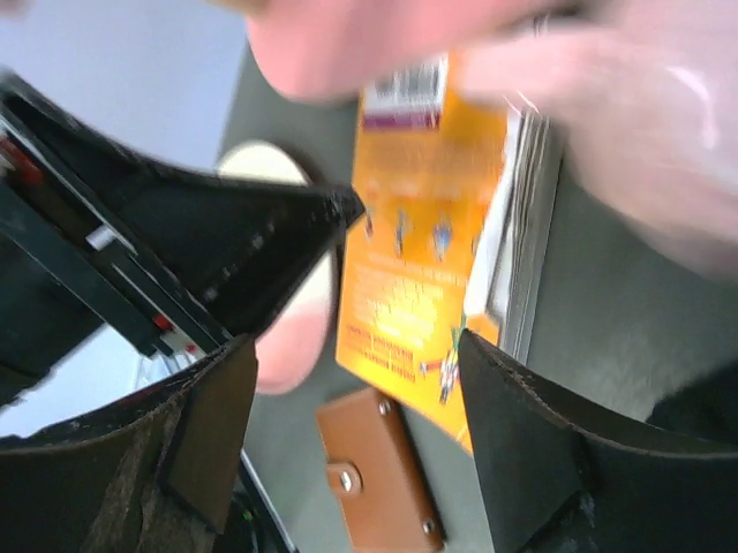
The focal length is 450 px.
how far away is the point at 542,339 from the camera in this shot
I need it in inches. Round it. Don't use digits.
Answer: eight inches
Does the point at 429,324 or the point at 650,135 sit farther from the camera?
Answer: the point at 429,324
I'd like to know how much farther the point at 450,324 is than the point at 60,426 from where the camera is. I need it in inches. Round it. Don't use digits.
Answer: six inches
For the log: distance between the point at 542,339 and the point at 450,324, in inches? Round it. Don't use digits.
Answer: two inches
